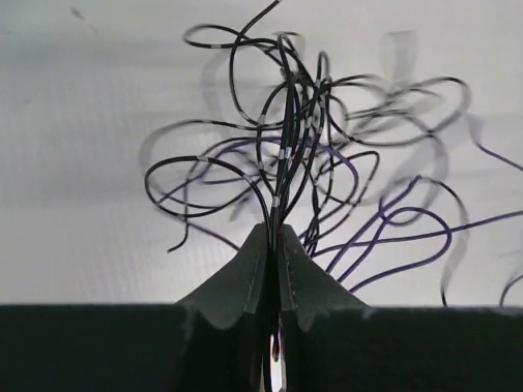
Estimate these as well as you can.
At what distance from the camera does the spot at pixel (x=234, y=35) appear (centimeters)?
22.6 cm
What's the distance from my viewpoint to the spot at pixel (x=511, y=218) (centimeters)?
30.1 cm
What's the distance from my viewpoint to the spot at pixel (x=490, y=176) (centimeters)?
28.9 cm
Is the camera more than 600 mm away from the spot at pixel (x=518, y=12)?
no
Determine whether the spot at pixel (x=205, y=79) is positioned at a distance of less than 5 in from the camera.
no
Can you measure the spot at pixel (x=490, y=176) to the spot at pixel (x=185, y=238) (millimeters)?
222 mm
